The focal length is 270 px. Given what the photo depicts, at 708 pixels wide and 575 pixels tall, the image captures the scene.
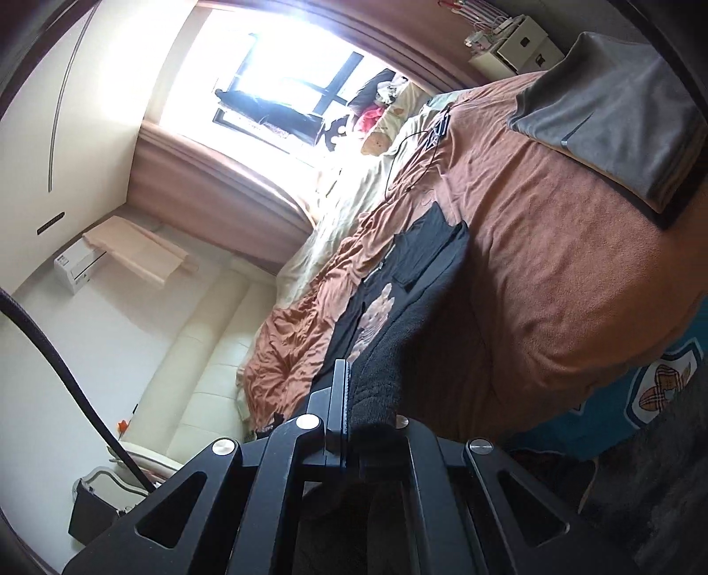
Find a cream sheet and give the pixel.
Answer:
[328,208]

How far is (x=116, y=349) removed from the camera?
1062 millimetres

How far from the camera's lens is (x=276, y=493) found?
0.177 feet

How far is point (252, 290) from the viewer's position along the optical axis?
73.72 inches

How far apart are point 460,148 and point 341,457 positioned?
0.651 m

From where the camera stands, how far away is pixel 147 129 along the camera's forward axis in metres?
1.219

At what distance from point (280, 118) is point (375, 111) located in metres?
0.624

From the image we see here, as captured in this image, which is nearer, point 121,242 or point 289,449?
point 289,449

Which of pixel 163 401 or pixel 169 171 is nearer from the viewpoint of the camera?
pixel 163 401

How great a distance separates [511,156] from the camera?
1.109ft

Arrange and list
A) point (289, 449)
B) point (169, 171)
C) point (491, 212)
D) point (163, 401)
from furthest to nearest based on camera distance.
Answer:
point (169, 171) > point (163, 401) > point (491, 212) > point (289, 449)

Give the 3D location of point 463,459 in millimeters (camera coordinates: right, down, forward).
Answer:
(33, 47, 71)

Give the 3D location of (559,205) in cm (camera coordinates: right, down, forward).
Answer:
(22.6, -10.4, 23.3)

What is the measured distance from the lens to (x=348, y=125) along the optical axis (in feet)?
5.649

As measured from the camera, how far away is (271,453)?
0.227ft

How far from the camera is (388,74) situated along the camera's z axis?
139.3cm

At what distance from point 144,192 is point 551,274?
228.4cm

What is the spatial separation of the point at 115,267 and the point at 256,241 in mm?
1009
